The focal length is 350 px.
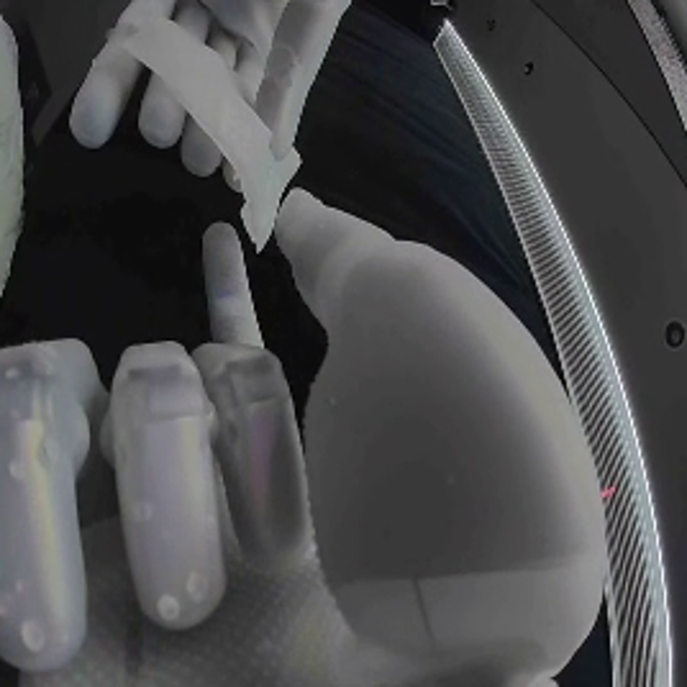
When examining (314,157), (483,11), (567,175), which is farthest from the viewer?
(483,11)

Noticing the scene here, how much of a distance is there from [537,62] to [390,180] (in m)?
1.20

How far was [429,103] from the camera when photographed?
1680 mm

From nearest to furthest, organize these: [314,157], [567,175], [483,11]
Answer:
[314,157] → [567,175] → [483,11]

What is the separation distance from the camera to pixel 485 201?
1523mm

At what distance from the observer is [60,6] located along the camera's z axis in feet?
0.71

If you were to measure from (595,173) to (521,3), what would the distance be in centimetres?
108.3

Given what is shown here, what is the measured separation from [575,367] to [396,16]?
7.651ft

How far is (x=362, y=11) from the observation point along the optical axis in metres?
1.86

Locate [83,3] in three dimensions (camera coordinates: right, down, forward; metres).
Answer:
(-0.307, -0.324, 0.255)

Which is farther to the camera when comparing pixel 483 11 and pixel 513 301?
pixel 483 11

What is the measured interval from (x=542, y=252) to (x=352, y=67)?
111.1 centimetres

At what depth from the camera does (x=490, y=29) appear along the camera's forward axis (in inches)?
69.92

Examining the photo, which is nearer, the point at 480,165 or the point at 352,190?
the point at 352,190

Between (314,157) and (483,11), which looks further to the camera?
(483,11)

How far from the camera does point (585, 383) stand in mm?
1176

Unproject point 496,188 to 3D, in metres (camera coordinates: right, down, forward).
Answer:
(0.817, -0.643, 1.661)

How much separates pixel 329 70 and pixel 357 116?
0.25 metres

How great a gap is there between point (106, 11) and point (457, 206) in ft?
4.31

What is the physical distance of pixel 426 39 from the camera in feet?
7.58

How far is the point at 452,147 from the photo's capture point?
62.19 inches

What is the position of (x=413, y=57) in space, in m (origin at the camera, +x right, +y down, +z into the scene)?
(0.484, -1.467, 1.908)

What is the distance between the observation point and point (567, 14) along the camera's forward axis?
1242 millimetres
